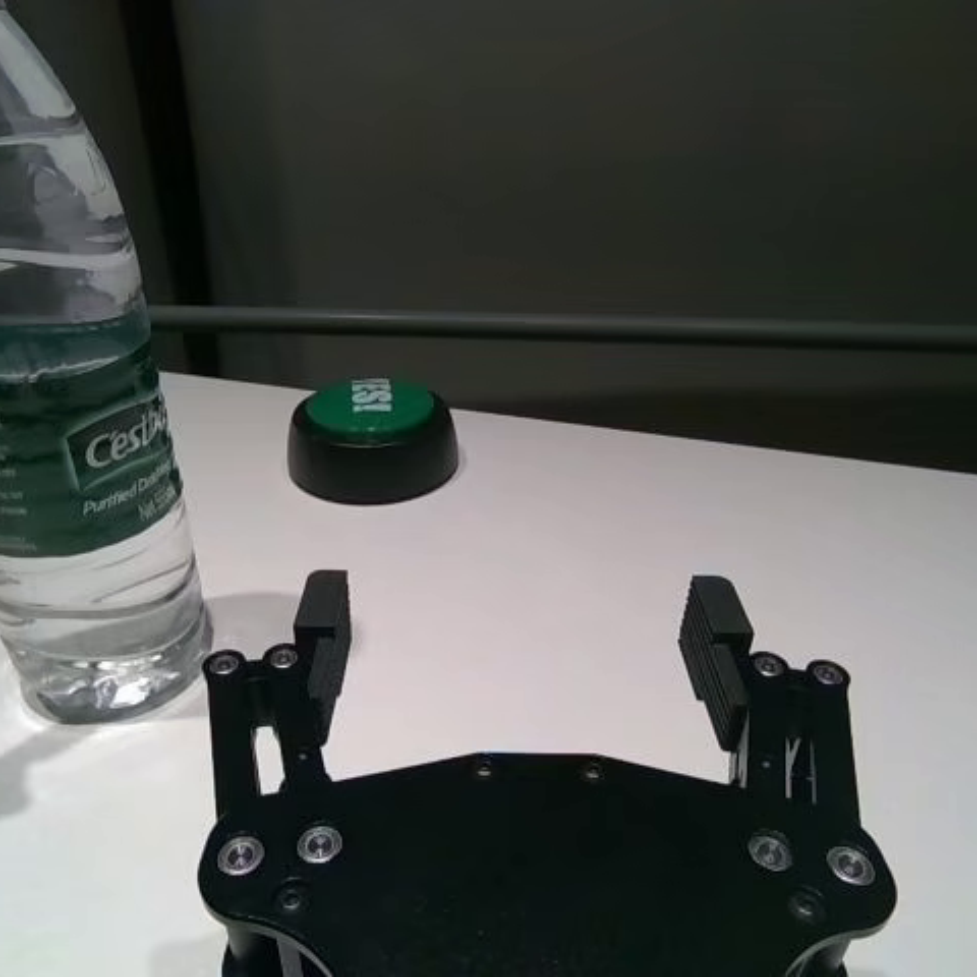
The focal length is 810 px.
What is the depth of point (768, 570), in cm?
33.4
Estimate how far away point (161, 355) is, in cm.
102.6
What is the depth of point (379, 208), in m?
0.875
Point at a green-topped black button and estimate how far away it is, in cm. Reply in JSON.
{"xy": [367, 438], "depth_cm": 36.7}
